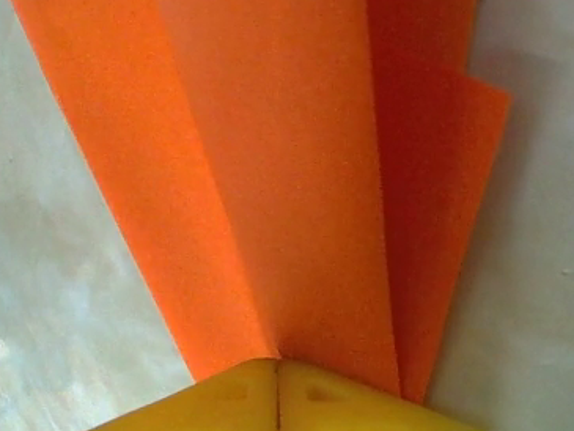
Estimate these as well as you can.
Q1. From the camera, how far is the spot at pixel (209, 164)? Answer in a sentence.
A1. From where the picture was taken, the spot at pixel (209, 164) is about 3.6 inches away.

Q2. What distance separates the spot at pixel (151, 13) from the camera? Answer in a sentence.
A2. The distance from the camera to the spot at pixel (151, 13) comes out to 3.5 inches.

Q3. Please verify whether the lens is less than 9.6 inches from the spot at pixel (170, 205). (yes/no)
A3. yes

Q4. The spot at pixel (442, 206) — depth? Answer in a sentence.
A4. The camera is separated from the spot at pixel (442, 206) by 2.7 inches.

Q5. Next, the distance between the spot at pixel (30, 405) and the spot at pixel (442, 206). Answer in a sentence.
A5. The distance of the spot at pixel (30, 405) from the spot at pixel (442, 206) is about 5.7 inches.

Q6. Which is closer to where the photo was taken from, the spot at pixel (30, 405) or the spot at pixel (496, 22)? Answer in a sentence.
A6. The nearer to the camera, of the spot at pixel (30, 405) and the spot at pixel (496, 22), is the spot at pixel (496, 22).

